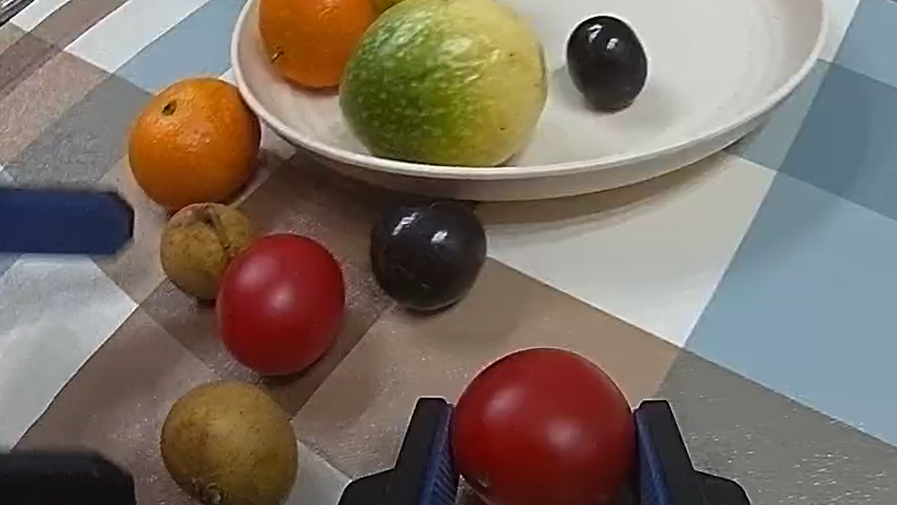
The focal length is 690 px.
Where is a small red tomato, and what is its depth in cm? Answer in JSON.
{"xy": [543, 429], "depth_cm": 10.5}
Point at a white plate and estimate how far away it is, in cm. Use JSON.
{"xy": [722, 1], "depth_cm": 23.1}
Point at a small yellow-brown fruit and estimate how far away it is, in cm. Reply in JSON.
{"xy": [227, 439], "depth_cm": 11.4}
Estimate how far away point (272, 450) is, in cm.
11.8
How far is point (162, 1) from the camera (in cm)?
28.9
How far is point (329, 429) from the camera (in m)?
0.14
